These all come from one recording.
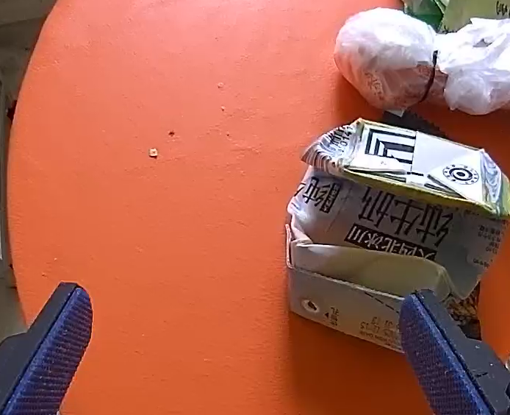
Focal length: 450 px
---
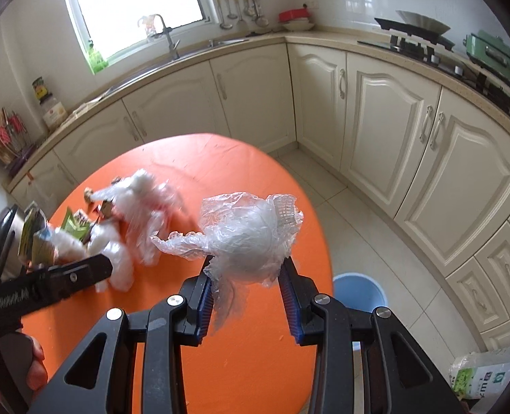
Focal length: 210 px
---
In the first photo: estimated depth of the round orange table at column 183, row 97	9.3 inches
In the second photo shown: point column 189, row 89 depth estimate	32.9 inches
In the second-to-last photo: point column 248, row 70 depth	9.7 inches
